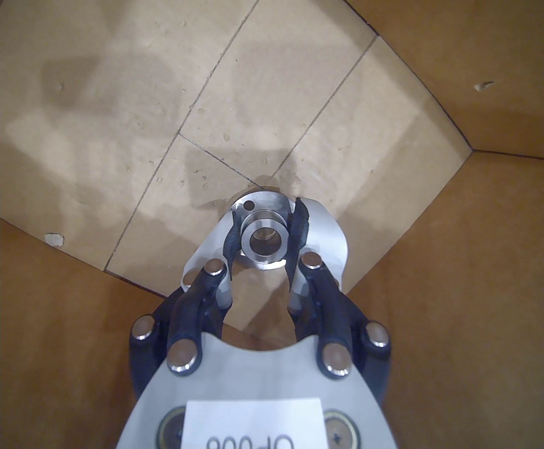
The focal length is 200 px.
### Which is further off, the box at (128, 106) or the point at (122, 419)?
The box at (128, 106).

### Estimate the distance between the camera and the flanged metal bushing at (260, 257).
12.2 centimeters.

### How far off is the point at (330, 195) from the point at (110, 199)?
13.7 centimeters.

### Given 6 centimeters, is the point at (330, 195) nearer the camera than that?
No.

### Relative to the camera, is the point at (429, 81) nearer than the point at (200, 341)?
No.

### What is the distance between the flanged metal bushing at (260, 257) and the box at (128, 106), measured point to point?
11.1 centimeters.

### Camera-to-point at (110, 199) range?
12.2 centimeters.

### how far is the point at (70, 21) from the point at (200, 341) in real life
16.0 centimeters.

